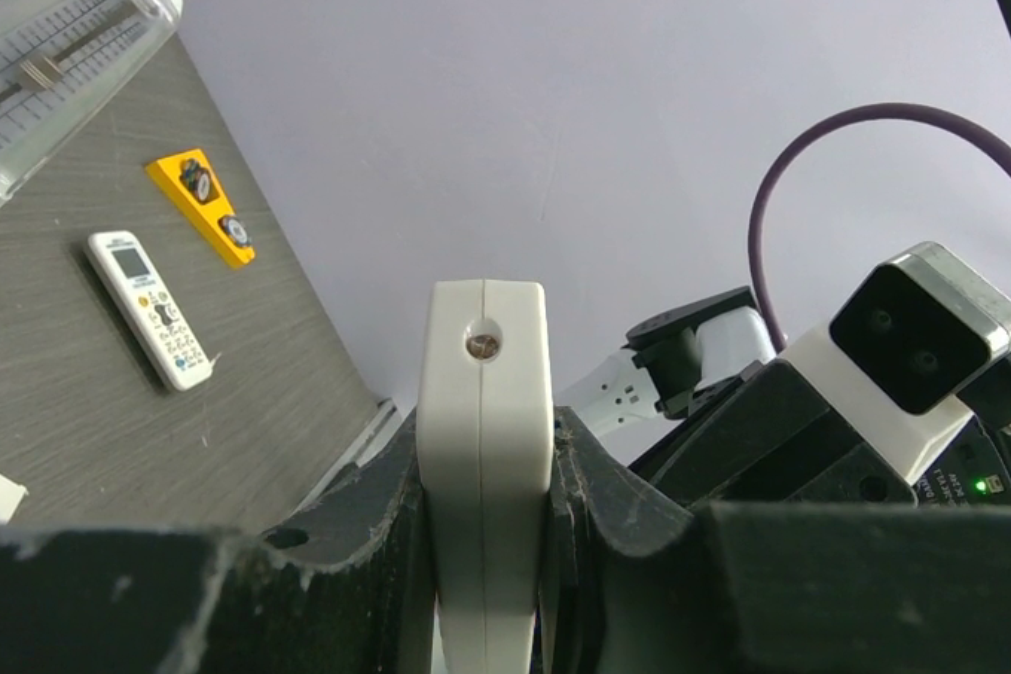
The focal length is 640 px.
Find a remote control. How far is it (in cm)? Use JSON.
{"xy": [118, 256], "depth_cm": 47.6}
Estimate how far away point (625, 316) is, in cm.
86.1
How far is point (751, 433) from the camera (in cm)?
20.2
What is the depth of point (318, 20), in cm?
82.2
